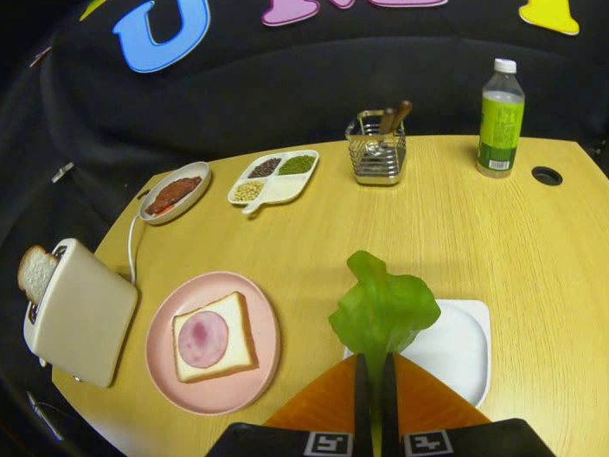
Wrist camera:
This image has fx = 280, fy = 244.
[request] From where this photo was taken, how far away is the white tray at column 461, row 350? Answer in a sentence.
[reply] The depth is 20.9 centimetres.
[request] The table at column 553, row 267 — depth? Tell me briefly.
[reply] Roughly 23.6 centimetres.
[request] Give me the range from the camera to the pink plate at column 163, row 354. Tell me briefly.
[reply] 30.5 centimetres from the camera.
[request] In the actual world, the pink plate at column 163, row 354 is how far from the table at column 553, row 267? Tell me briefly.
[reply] 50.6 centimetres
